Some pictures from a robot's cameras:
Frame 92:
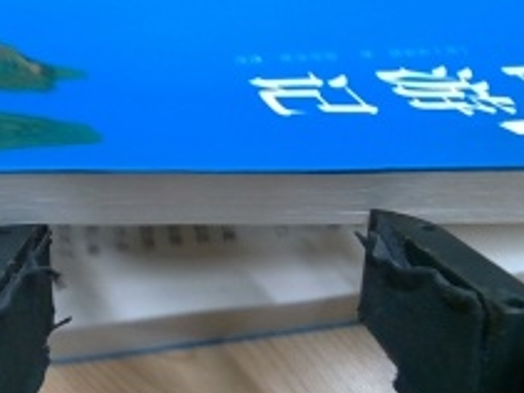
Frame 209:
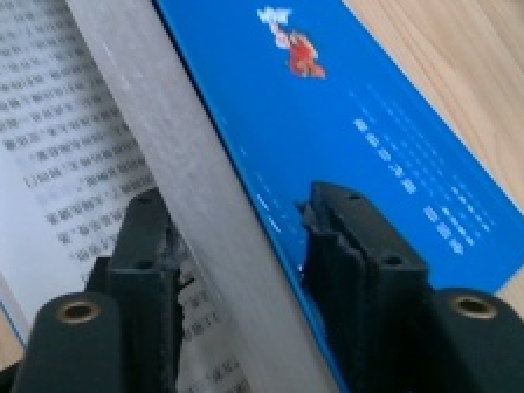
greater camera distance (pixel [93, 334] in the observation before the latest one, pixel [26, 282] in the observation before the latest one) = Pixel [93, 334] in the observation before the latest one.
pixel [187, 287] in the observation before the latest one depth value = 12.2 cm.
